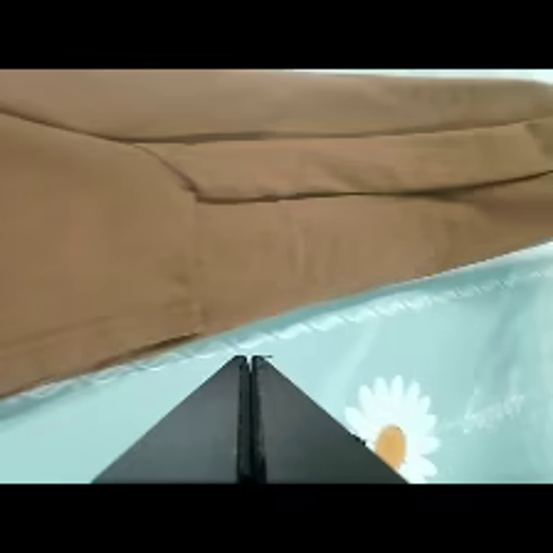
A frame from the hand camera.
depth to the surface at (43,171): 33 cm
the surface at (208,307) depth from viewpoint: 39 cm
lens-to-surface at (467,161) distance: 53 cm
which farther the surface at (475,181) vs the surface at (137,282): the surface at (475,181)
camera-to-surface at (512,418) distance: 58 cm
